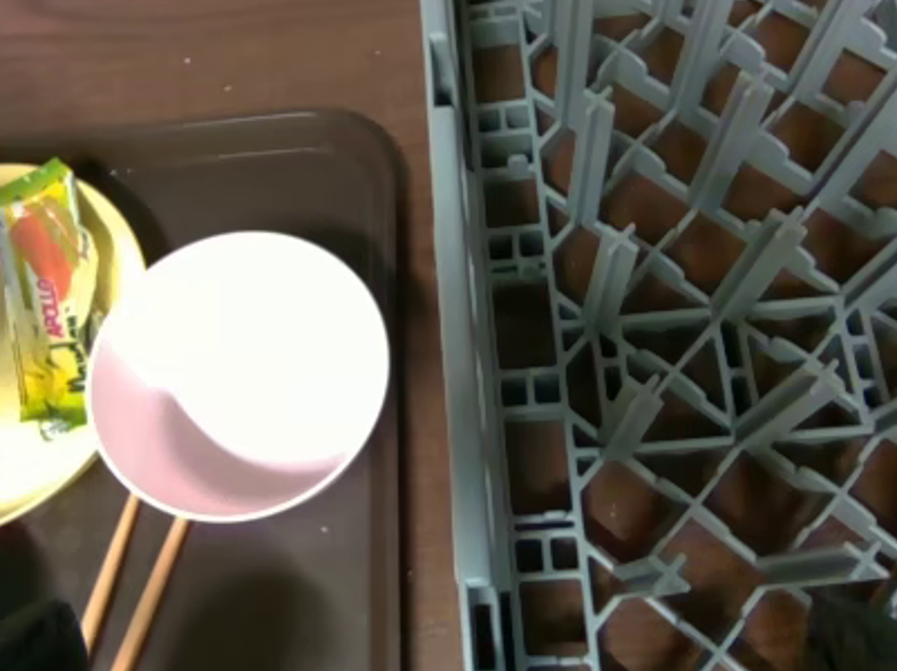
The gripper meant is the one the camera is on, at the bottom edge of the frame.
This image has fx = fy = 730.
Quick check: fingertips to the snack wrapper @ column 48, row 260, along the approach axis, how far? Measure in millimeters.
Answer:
approximately 266 millimeters
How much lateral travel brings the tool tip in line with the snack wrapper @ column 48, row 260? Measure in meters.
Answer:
0.183 meters left
